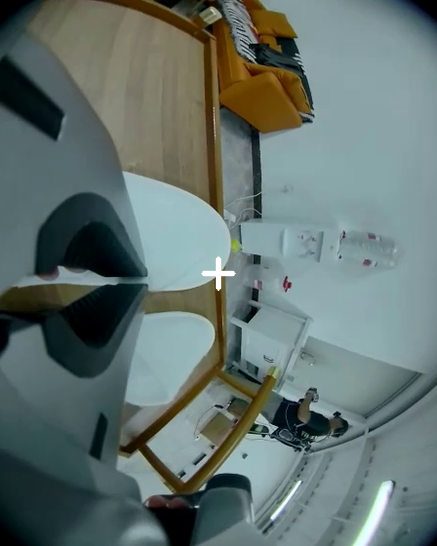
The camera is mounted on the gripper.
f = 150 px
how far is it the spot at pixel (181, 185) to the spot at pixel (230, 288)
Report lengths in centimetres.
Around 136.0 cm.
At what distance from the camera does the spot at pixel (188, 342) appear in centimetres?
Around 18.0 cm.
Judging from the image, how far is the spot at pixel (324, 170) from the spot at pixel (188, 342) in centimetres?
Around 149.3 cm.
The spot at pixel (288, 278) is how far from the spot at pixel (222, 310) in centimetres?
Around 140.2 cm.
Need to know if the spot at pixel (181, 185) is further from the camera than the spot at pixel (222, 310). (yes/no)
No.
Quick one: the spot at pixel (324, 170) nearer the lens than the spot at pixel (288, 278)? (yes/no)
Yes.
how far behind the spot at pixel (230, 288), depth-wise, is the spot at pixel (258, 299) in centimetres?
Around 34.9 cm.
